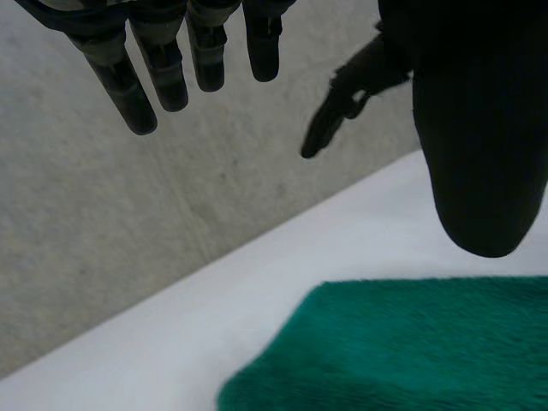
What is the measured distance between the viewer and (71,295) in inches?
23.03

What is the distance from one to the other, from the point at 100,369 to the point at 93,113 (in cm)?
42.1

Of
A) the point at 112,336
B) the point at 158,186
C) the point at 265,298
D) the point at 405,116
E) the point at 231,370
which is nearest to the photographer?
the point at 231,370

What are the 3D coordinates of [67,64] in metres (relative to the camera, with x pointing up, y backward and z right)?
(0.247, -0.571, -0.356)

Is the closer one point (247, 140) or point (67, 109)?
point (67, 109)

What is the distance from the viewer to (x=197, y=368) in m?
0.343

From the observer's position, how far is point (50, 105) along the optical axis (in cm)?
56.2

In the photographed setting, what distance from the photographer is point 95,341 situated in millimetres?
536

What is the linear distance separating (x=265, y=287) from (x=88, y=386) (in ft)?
0.799

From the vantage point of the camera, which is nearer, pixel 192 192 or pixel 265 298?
pixel 265 298

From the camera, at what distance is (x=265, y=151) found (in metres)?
0.739

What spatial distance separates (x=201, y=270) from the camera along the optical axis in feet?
2.217

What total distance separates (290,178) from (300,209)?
75 millimetres

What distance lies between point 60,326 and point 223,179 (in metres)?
0.396

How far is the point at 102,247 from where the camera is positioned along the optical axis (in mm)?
604

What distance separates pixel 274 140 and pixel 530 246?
1.731ft

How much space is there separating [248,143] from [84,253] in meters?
0.380

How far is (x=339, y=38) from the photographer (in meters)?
0.815

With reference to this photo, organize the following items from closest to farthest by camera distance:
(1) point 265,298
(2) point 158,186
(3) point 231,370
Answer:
(3) point 231,370 → (1) point 265,298 → (2) point 158,186

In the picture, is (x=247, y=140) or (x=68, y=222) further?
(x=247, y=140)

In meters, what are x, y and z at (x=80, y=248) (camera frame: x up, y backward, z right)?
(-0.071, -0.589, -0.342)

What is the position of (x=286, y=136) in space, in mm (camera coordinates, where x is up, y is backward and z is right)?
(162, -760, 26)

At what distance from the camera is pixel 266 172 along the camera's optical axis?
2.433ft
